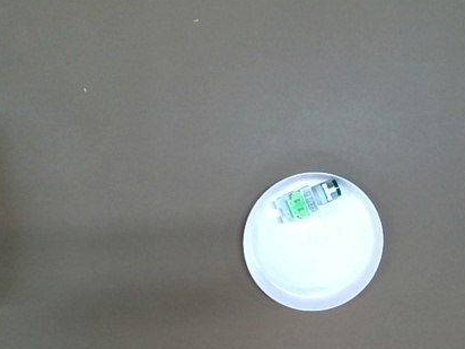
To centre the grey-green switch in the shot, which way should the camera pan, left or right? right
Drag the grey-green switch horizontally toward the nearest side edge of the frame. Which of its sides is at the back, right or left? left
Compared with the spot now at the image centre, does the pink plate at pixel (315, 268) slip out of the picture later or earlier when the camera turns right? later
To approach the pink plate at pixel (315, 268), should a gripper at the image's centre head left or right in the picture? right
